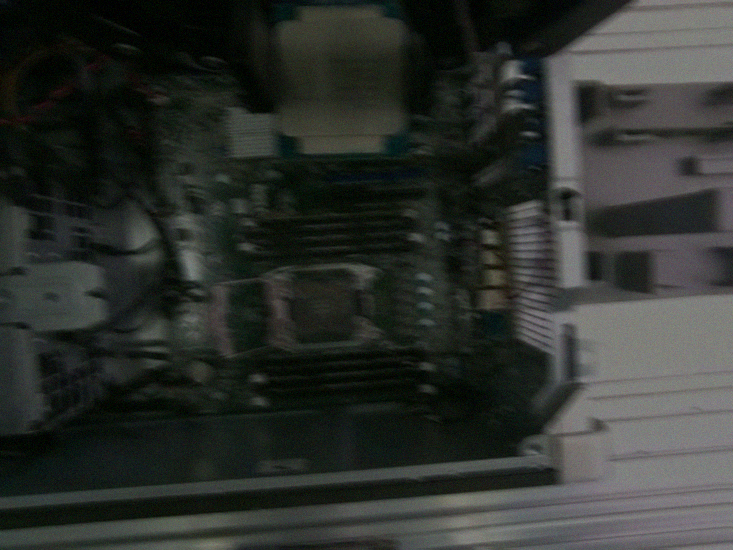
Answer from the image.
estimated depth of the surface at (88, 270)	322 millimetres.
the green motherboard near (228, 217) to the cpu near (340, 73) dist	287 millimetres.
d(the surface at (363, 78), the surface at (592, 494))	475 millimetres.
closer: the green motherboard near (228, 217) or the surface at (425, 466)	The surface at (425, 466).
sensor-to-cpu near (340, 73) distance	145 millimetres.
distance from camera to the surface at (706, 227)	307 millimetres.
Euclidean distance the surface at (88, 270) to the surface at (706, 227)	433 millimetres.
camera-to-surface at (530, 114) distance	304 millimetres.
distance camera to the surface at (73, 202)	385 millimetres.
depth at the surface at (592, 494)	449 millimetres.
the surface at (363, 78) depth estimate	145 millimetres.
